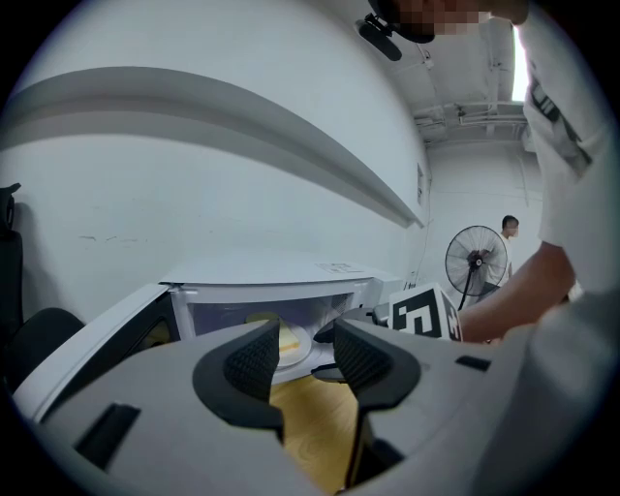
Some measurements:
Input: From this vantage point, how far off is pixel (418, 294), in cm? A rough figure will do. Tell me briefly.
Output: Looking through the camera, pixel (418, 294) is about 13 cm away.
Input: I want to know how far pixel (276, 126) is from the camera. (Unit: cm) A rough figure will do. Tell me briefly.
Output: Pixel (276, 126) lies at roughly 51 cm from the camera.
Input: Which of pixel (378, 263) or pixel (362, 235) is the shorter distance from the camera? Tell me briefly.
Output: Pixel (378, 263) and pixel (362, 235) differ in depth, and the closer of them is pixel (362, 235).
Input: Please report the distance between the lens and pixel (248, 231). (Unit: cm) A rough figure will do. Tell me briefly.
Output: The distance from the camera to pixel (248, 231) is 56 cm.
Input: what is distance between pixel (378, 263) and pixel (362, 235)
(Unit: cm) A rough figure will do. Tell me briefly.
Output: From pixel (378, 263) to pixel (362, 235) it is 45 cm.
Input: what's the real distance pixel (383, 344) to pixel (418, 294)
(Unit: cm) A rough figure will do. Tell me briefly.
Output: Pixel (418, 294) lies at a distance from pixel (383, 344) of about 11 cm.
